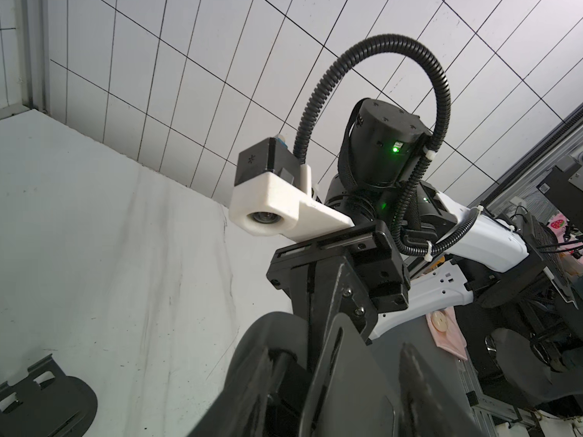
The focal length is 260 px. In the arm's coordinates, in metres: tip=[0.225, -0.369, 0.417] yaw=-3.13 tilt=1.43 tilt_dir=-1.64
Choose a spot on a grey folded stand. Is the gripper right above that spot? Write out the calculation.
Grey folded stand: pixel (43, 399)
Going straight down, the gripper lands at: (292, 382)
Error right in the image ≈ -0.148 m
Error up in the image ≈ 0.071 m, ignoring height (the point only appears below the landing spot because of the viewpoint)
Image right, in the arm's axes = (cos(yaw), sin(yaw)) = (cos(-3.13), sin(-3.13)) = (-1.000, -0.012)
Image up, in the arm's axes = (-sin(yaw), cos(yaw)) = (0.012, -1.000)
Move = error right × image right + error up × image up = -0.148 × (-1.000, -0.012) + 0.071 × (0.012, -1.000) = (0.149, -0.069) m
Goal = tip + move = (0.225, -0.369) + (0.149, -0.069) = (0.374, -0.438) m
Distance to move = √(0.149² + (-0.069)²) = 0.164 m
Lined up (within 0.02 m)? 0.164 ≥ 0.02, so no
